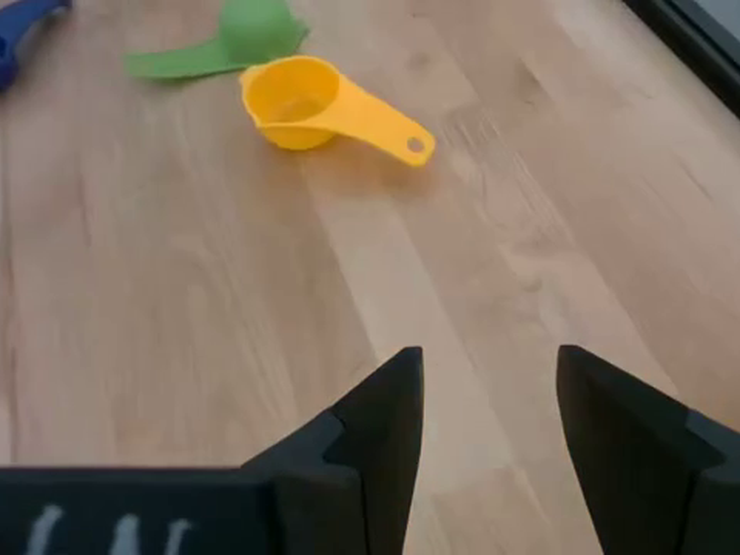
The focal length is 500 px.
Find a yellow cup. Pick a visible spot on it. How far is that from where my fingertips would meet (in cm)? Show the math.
Where the fingertips would meet: pixel (489, 366), depth ≈ 10.9 cm
Yellow cup: pixel (306, 94), depth ≈ 35.0 cm
Forward = object depth − fingertip depth = 35.0 − 10.9 = 24.1 cm
Right of the fingertips ≈ -10.5 cm
Down from the fingertips ≈ -15.0 cm
Straight-line distance = √(forward² + right² + down²) = √(24.1² + (-10.5)² + (-15.0)²) = 30.3 cm
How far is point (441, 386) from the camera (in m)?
0.266
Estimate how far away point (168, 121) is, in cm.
36.0
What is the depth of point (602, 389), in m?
0.082
